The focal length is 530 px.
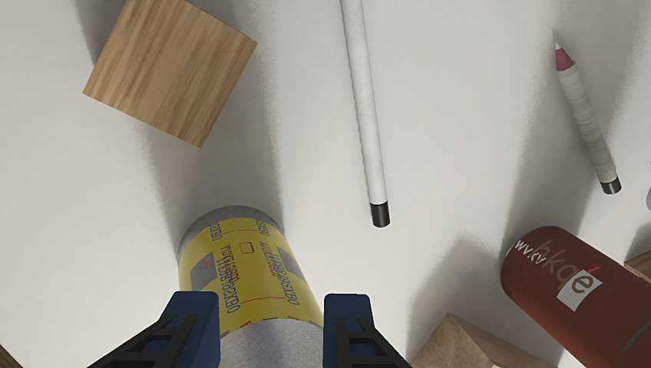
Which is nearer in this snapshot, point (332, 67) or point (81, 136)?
point (81, 136)

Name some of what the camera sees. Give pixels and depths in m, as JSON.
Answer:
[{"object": "cube", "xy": [170, 67], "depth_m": 0.185}, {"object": "can", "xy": [580, 298], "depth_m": 0.262}, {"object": "bottle", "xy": [252, 289], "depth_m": 0.189}, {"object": "pen", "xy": [366, 110], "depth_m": 0.250}]

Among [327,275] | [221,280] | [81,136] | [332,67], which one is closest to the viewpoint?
[221,280]

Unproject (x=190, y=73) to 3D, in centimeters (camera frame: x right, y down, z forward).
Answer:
(-4.8, -3.9, 18.8)

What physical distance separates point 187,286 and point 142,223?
0.050m

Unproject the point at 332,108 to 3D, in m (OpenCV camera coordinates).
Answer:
(0.004, -0.036, 0.255)

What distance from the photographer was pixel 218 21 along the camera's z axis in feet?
0.605

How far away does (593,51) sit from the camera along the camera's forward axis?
286mm

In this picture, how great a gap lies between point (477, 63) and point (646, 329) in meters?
0.144

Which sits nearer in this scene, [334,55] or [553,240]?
[334,55]

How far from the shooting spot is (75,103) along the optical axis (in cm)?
22.2

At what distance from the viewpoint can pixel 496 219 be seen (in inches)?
12.11

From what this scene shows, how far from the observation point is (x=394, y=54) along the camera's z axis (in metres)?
0.254

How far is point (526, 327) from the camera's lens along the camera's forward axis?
347 mm

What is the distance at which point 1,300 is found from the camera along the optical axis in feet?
0.795

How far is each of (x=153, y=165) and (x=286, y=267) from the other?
80 mm

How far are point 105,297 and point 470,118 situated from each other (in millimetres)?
204

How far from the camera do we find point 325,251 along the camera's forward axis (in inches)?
11.11
